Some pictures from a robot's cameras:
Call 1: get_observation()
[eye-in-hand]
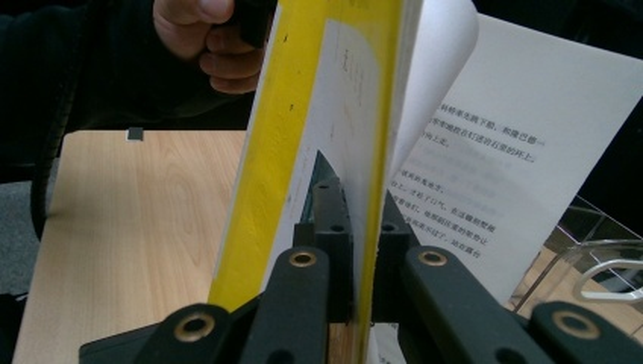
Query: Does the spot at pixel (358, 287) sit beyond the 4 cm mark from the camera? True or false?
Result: true
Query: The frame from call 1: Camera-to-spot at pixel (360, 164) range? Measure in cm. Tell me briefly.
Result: Roughly 7.9 cm from the viewpoint.
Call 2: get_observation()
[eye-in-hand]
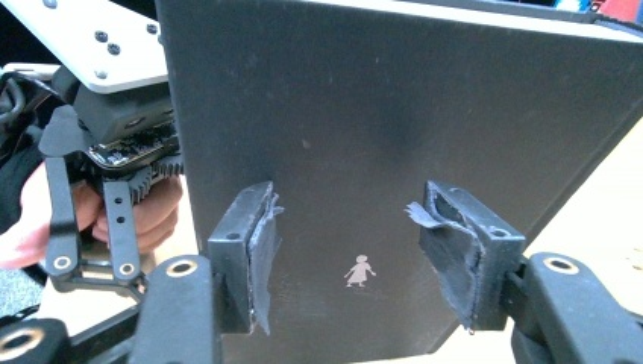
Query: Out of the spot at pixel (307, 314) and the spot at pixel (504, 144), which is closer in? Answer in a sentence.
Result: That's the spot at pixel (504, 144).
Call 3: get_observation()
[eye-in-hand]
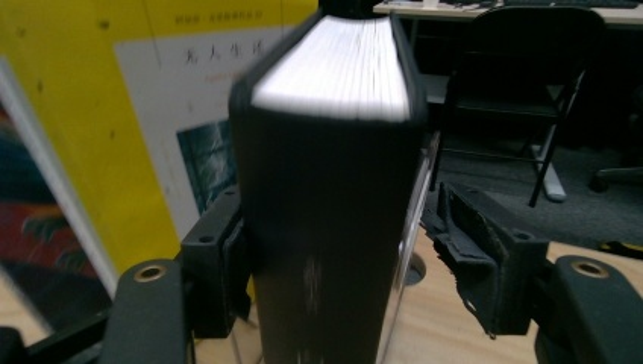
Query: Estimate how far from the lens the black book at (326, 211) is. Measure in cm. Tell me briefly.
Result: Maybe 6.5 cm.
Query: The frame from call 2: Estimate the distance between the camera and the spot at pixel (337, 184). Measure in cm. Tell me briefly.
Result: About 11.6 cm.
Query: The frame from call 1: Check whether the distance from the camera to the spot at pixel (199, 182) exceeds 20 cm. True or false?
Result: true
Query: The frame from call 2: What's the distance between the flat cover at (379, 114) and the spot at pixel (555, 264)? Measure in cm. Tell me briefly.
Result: Roughly 5.9 cm in a straight line.
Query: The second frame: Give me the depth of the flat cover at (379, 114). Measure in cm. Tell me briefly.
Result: Depth: 10.0 cm.
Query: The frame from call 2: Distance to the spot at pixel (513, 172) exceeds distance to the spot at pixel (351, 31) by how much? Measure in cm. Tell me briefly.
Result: Roughly 3.6 cm farther from the camera.
